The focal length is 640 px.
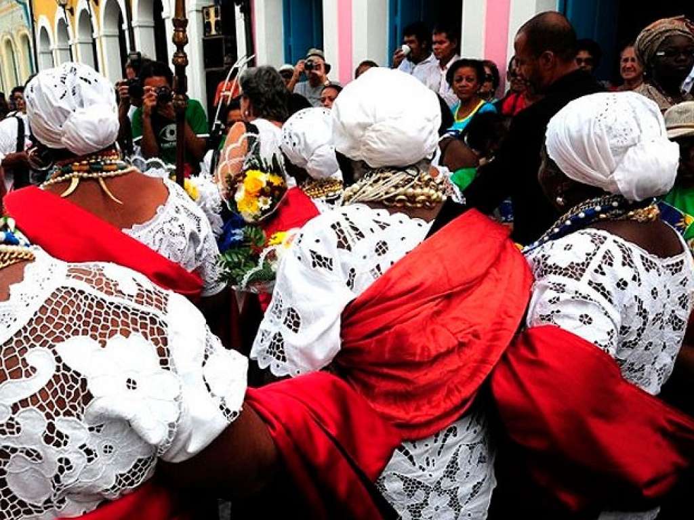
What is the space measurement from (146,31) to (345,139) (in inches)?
569

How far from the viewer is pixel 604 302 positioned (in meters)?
1.46

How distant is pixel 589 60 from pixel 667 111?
8.84 ft

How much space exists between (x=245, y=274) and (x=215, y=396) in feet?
2.94

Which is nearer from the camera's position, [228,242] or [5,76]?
[228,242]

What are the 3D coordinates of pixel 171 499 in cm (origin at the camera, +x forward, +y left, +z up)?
(101, 27, -38)

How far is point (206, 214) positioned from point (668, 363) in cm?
206

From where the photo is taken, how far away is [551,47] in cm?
290

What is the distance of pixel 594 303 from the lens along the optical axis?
4.78 ft

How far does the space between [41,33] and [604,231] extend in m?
24.1

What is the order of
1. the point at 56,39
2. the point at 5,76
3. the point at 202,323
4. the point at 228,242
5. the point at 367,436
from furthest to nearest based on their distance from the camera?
the point at 5,76
the point at 56,39
the point at 228,242
the point at 367,436
the point at 202,323

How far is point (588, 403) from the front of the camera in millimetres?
1416

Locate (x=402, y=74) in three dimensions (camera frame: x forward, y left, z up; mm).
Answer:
(1675, -144, 484)

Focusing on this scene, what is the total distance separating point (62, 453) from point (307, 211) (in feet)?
6.31

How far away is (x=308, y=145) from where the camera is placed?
2.81m

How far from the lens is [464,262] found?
4.96ft

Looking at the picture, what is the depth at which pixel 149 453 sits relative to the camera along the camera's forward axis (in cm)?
94

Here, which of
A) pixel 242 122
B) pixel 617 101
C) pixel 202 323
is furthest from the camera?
pixel 242 122

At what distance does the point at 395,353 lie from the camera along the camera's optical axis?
145 cm

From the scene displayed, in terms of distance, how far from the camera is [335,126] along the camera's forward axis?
1.67 metres

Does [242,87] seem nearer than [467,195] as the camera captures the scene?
No

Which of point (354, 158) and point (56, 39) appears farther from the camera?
point (56, 39)

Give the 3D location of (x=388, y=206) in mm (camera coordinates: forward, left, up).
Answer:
(1624, -105, 135)
